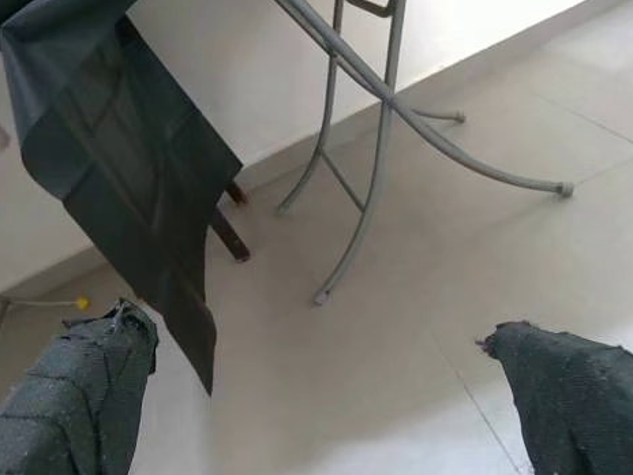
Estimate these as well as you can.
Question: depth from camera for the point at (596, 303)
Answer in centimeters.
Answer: 89.7 centimeters, roughly.

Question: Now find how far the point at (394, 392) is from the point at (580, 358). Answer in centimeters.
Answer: About 87.5 centimeters.

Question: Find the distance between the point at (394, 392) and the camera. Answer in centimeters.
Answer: It's roughly 91.4 centimeters from the lens.

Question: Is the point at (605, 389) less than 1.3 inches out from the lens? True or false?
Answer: False

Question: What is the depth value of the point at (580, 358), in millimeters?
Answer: 78 millimeters or so.

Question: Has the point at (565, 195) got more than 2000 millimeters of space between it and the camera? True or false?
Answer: False

